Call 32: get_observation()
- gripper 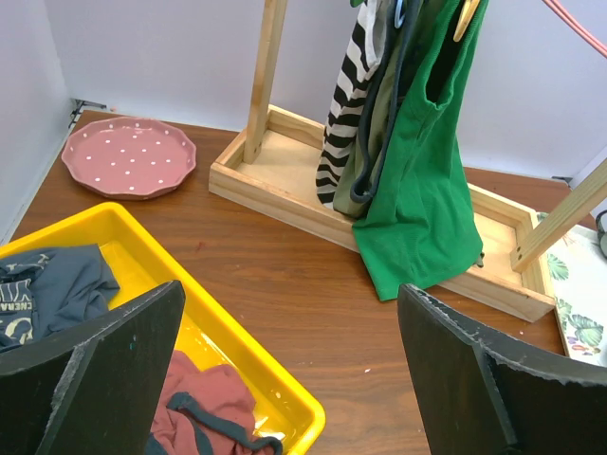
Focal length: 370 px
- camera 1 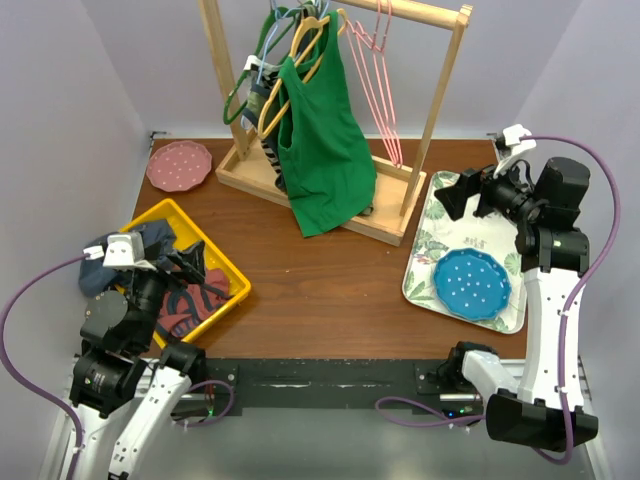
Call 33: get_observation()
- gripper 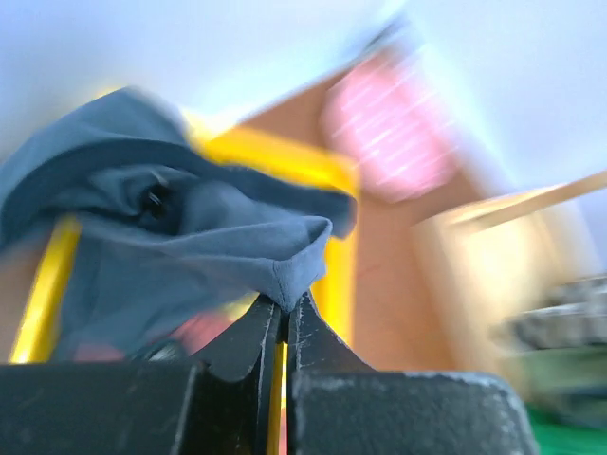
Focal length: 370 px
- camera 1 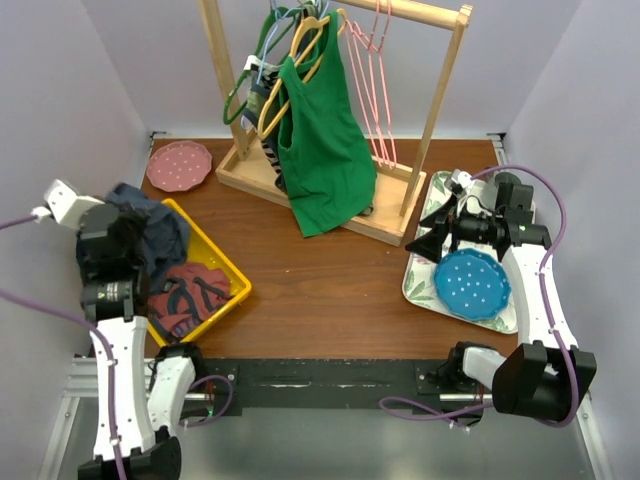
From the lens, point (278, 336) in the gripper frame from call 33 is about 3.6 inches away.
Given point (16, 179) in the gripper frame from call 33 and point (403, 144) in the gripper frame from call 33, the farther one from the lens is point (403, 144) in the gripper frame from call 33.
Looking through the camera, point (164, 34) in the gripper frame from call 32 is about 24.6 inches away.
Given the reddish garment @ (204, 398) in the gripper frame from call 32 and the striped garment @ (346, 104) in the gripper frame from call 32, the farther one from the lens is the striped garment.
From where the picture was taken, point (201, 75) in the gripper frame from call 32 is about 26.8 inches away.
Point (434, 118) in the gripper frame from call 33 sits 20.9 inches from the camera.
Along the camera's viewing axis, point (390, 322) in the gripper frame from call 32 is 20.6 inches out.
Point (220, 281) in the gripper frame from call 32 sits 19.7 inches from the camera.
